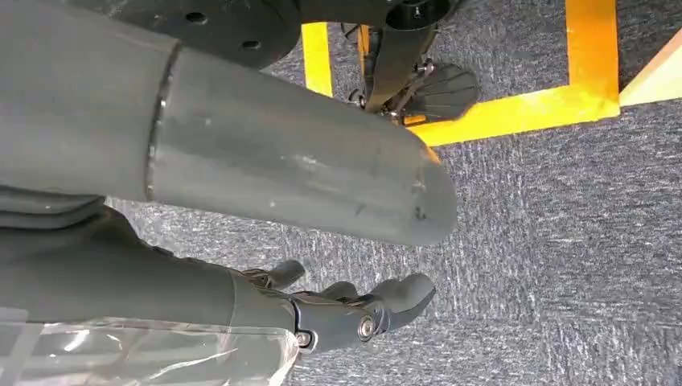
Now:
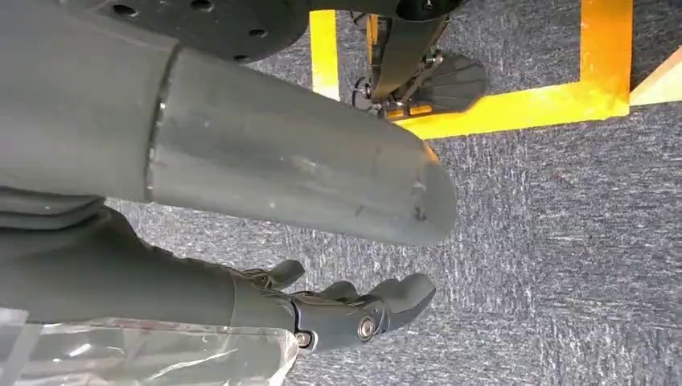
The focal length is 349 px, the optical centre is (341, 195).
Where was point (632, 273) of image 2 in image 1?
[634, 272]
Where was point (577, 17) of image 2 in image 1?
[563, 23]
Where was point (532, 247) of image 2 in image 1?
[533, 250]
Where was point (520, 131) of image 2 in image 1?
[514, 136]
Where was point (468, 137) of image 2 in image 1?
[463, 144]
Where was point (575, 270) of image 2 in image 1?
[577, 272]
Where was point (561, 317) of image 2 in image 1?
[567, 320]
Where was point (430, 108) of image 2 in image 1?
[424, 117]
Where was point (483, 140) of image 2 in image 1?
[478, 146]
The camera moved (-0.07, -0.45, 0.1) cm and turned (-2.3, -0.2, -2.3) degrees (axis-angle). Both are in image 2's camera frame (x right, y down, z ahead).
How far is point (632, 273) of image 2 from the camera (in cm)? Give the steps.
In image 1: (634, 272)
Lens distortion: small
Without the rotation = (634, 272) rotated by (2.3, 0.2, 2.3) degrees = (630, 269)
Parallax in y = 269 - 273 = -4 px, too small to triangulate
Estimated depth ~ 50.3 cm
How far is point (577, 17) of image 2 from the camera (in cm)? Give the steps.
In image 1: (563, 23)
Lens distortion: small
Without the rotation = (563, 23) rotated by (2.3, 0.2, 2.3) degrees = (576, 14)
Parallax in y = 14 - 17 = -3 px, too small to triangulate
Estimated depth ~ 52.0 cm
